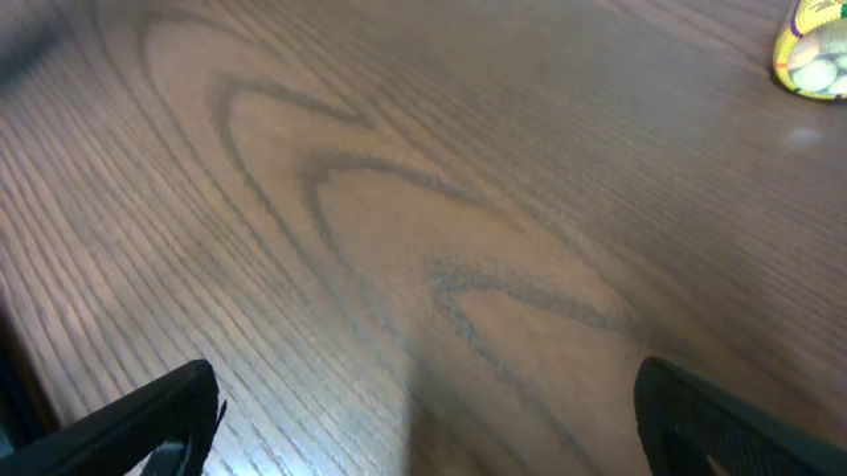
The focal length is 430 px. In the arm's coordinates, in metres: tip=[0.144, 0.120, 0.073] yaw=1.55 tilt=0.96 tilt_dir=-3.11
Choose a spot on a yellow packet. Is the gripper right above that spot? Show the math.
Yellow packet: pixel (814, 54)
Spot straight below the gripper: (434, 434)
Error right in the image ≈ 0.200 m
Error up in the image ≈ 0.179 m
Image right, in the arm's axes = (cos(yaw), sin(yaw)) = (cos(1.55), sin(1.55)) = (0.021, 1.000)
Image up, in the arm's axes = (-sin(yaw), cos(yaw)) = (-1.000, 0.021)
Move = error right · image right + error up · image up = 0.200 · (0.021, 1.000) + 0.179 · (-1.000, 0.021) = (-0.175, 0.204) m
New position = tip + move = (0.144, 0.120) + (-0.175, 0.204) = (-0.031, 0.324) m
Length of the move = √((-0.175)² + 0.204²) = 0.269 m
Lined up (within 0.02 m)? 0.269 ≥ 0.02, so no
